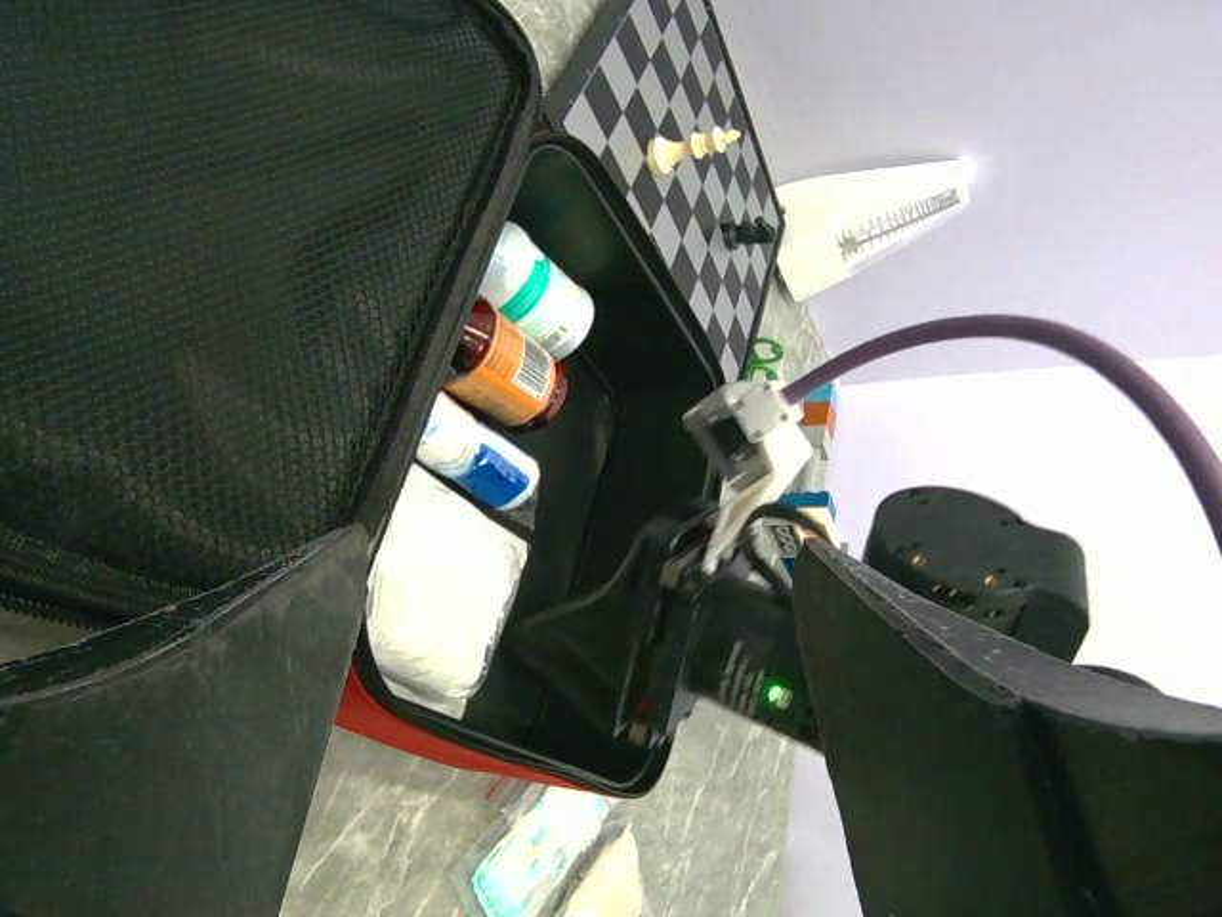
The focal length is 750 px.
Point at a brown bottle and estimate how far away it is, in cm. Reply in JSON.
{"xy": [510, 381], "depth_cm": 34.2}
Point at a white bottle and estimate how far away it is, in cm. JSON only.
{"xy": [461, 447], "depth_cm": 32.9}
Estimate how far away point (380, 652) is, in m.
0.299
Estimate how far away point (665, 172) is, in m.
0.537
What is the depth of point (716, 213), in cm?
63.3
